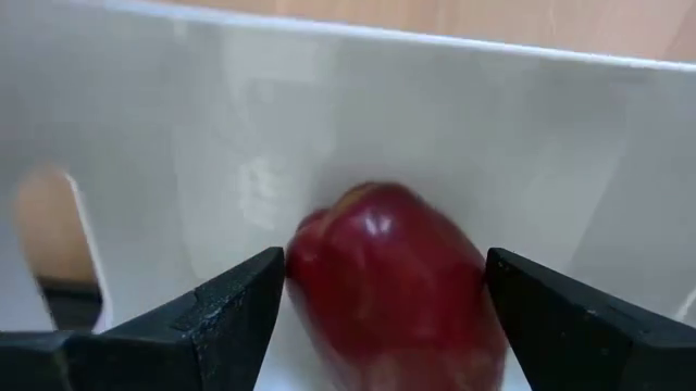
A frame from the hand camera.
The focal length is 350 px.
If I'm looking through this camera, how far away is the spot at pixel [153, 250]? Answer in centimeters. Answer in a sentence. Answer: Seen from the camera, the spot at pixel [153, 250] lies at a depth of 16.8 centimeters.
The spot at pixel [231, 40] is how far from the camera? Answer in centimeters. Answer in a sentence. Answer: Relative to the camera, the spot at pixel [231, 40] sits at a depth of 12.6 centimeters.
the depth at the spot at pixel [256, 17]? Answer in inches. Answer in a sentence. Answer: From where the picture was taken, the spot at pixel [256, 17] is about 4.8 inches away.
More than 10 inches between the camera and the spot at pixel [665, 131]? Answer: Nope
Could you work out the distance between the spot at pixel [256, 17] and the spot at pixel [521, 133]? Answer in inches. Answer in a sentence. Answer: The spot at pixel [256, 17] and the spot at pixel [521, 133] are 4.3 inches apart.
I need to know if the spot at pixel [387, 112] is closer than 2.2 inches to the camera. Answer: Nope
